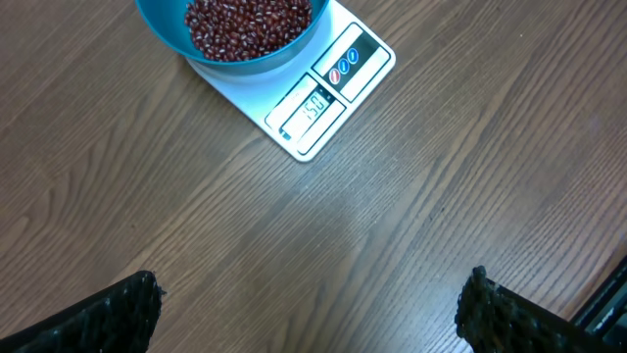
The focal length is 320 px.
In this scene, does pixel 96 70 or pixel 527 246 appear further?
pixel 96 70

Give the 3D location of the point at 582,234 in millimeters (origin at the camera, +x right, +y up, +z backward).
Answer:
(274, -59, -323)

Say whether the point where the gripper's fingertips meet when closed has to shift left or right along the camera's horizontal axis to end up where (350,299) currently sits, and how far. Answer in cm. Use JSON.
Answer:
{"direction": "right", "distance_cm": 3.7}

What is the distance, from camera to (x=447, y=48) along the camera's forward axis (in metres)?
0.35

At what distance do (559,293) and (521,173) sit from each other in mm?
127

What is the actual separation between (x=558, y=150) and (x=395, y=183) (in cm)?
17.7

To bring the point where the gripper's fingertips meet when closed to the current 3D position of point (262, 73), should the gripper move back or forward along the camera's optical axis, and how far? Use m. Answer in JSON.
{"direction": "forward", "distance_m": 0.200}

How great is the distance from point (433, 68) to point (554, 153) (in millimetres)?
155

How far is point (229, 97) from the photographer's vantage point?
32.3 cm

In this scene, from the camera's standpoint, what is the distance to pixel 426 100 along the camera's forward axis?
0.34m

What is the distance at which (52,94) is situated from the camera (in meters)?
0.35

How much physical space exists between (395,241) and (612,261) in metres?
0.22

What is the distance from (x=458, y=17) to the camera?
0.35 metres

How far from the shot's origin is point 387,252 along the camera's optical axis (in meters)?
0.33

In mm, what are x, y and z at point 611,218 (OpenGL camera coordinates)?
(305, -42, -324)

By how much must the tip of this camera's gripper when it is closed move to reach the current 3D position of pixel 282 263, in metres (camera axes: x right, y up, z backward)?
(-0.033, -0.054, -0.233)

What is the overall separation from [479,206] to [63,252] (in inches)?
17.39

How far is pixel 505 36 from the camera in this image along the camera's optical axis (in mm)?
345

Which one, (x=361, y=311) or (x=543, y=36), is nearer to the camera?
(x=361, y=311)

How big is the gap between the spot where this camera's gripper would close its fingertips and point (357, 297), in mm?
248

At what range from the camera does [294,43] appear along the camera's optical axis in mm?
245

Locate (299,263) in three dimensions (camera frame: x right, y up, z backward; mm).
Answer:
(-16, -88, -328)

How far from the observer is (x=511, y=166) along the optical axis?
0.33 meters

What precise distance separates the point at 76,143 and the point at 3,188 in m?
0.09
